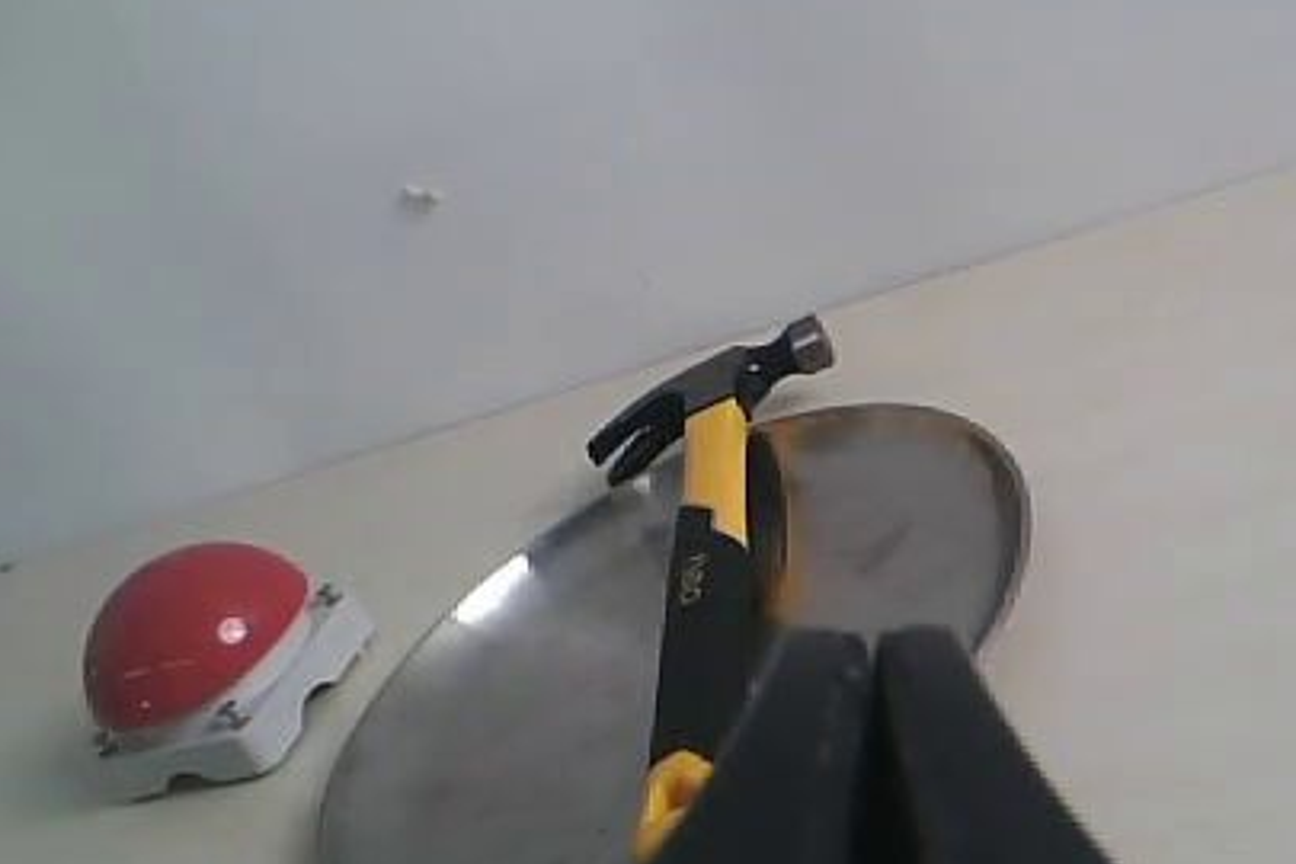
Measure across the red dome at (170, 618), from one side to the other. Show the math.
Physical span: about 5.9 cm
Edges: (129, 577), (235, 683)
Apparent span = sqrt((235 - 129)^2 + (683 - 577)^2) = 150 px
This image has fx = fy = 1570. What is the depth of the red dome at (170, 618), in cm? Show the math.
Distance = focal length * physical span / apparent span = 1570 * 5.9 / 150 = 61.8 cm
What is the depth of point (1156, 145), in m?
0.686
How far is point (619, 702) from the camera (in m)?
0.536
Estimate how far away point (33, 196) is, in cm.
80.1
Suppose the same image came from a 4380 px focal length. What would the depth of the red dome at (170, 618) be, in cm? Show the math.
Distance = focal length * physical span / apparent span = 4380 * 5.9 / 150 = 172.3 cm
